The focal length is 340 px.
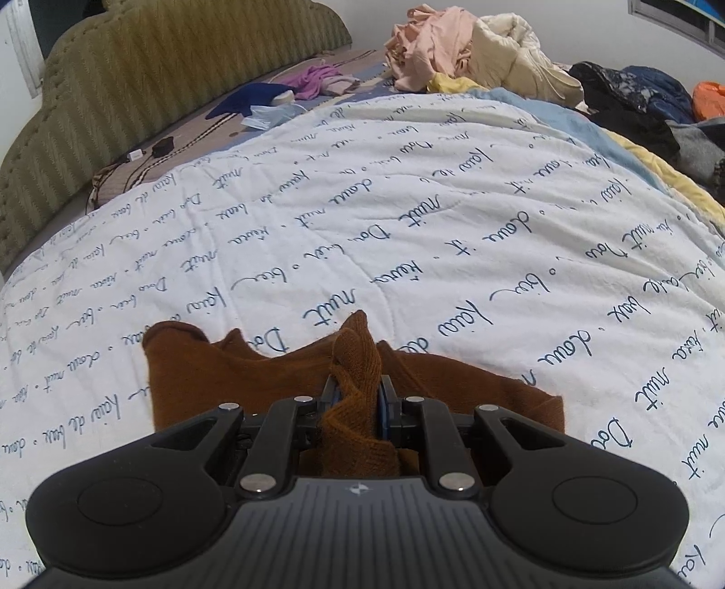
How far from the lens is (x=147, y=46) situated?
2.473 ft

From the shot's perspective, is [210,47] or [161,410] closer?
[161,410]

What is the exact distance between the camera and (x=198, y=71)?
0.986m

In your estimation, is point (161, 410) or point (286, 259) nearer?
point (161, 410)

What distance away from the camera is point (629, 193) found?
0.267 metres

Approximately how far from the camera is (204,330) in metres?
0.267

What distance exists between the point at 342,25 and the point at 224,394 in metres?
2.222

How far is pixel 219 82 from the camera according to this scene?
1091 mm

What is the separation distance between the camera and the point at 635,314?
8.07 inches

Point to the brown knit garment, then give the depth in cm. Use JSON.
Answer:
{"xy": [204, 367], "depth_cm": 21.5}

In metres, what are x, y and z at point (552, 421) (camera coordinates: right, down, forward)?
(0.112, 0.069, 0.165)

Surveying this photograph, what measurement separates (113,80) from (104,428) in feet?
3.717

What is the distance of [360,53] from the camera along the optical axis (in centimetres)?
137.5

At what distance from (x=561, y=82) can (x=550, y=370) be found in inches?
26.87

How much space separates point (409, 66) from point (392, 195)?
0.628m

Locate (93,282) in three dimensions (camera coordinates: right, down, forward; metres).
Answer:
(-0.336, -0.024, 0.335)

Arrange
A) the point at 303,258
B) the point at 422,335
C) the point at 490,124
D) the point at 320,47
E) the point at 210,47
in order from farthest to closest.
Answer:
1. the point at 320,47
2. the point at 210,47
3. the point at 490,124
4. the point at 303,258
5. the point at 422,335

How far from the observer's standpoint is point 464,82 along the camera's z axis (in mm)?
560
